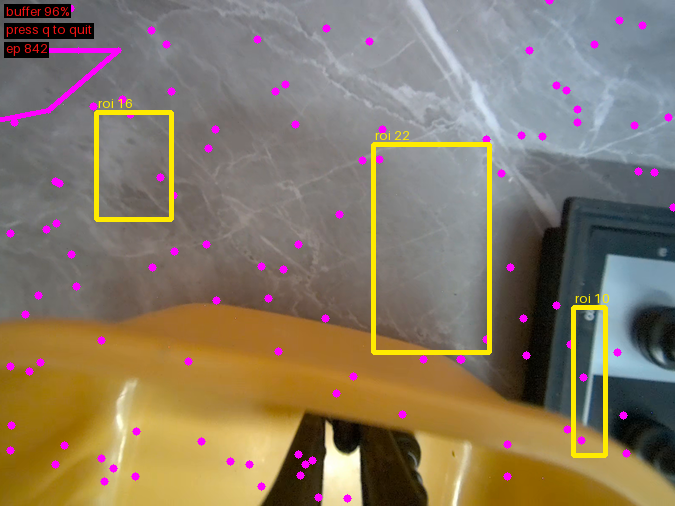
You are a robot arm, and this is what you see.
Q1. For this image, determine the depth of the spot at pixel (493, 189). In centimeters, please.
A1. 10.6 cm

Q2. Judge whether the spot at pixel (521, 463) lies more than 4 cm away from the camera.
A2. Yes

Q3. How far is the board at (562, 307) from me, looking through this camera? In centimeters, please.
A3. 8.7 cm

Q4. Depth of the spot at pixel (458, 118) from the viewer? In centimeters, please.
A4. 10.4 cm

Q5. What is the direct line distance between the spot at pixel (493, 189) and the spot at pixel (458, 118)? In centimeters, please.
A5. 2.8 cm

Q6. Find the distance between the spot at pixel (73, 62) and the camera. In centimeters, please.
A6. 10.1 cm

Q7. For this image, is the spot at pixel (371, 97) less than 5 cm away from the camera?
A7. No

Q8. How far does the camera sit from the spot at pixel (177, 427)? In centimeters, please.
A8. 10.4 cm

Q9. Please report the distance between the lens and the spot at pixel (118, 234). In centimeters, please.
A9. 10.4 cm

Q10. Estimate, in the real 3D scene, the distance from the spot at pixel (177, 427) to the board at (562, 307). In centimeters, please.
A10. 13.6 cm

